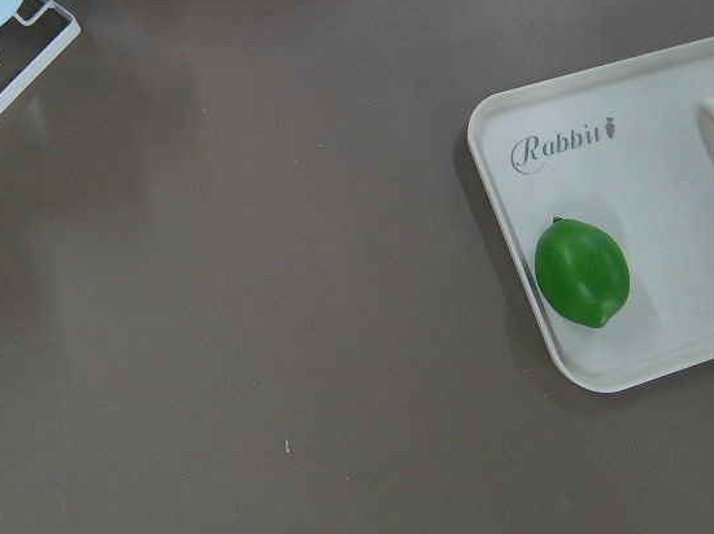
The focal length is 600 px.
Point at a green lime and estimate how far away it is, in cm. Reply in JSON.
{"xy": [582, 271], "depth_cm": 37.9}
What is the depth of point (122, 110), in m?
0.445
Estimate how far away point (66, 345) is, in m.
0.399
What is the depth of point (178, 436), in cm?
38.6
